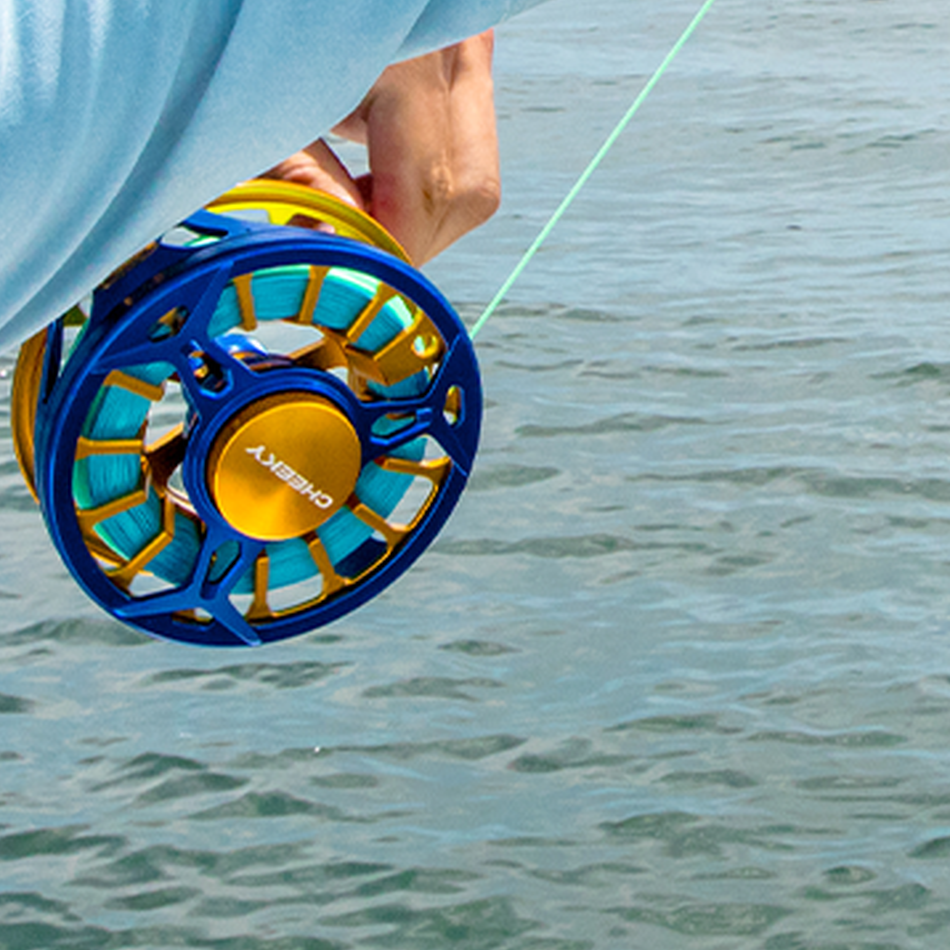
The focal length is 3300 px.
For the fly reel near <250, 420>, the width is 11 cm.
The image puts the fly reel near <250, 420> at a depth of 77 cm.
